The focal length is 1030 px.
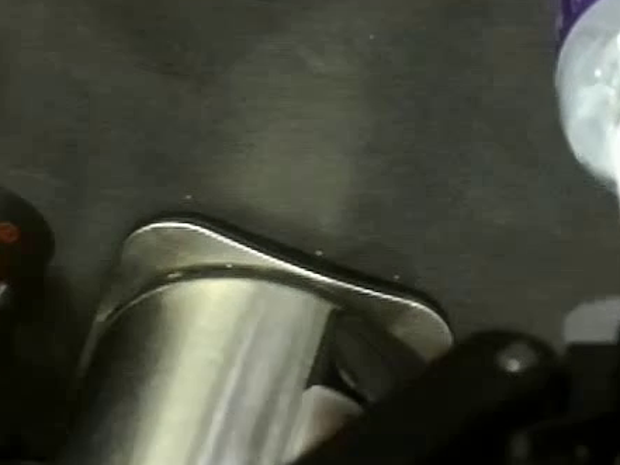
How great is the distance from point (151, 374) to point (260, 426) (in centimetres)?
6.2

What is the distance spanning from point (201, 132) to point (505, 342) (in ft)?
1.19

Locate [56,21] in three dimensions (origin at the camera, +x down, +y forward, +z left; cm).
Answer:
(-8.6, 44.8, 10.0)

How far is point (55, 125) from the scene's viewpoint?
0.48 meters

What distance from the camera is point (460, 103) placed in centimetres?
43.4

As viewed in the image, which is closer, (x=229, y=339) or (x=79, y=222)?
(x=229, y=339)

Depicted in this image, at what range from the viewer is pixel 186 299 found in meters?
0.49

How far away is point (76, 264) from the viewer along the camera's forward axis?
532mm

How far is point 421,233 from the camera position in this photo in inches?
18.98

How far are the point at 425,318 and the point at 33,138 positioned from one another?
0.19 metres

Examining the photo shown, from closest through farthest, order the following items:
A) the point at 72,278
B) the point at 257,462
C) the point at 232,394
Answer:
the point at 257,462 < the point at 232,394 < the point at 72,278

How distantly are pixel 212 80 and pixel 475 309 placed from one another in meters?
0.17

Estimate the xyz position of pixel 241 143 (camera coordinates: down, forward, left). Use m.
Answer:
(-0.039, 0.469, 0.029)

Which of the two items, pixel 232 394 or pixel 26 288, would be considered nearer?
pixel 232 394

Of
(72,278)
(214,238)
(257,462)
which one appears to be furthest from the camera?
(72,278)

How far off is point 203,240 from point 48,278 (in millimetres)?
90

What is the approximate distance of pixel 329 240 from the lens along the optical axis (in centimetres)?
49.6

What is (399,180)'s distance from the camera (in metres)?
0.47

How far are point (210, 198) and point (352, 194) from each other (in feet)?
0.21

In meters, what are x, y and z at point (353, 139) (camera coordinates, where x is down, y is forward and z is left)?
(-0.041, 0.456, -0.019)

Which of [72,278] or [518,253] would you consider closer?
[518,253]

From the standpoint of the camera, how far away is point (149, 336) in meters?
0.49

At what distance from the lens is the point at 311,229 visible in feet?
1.62
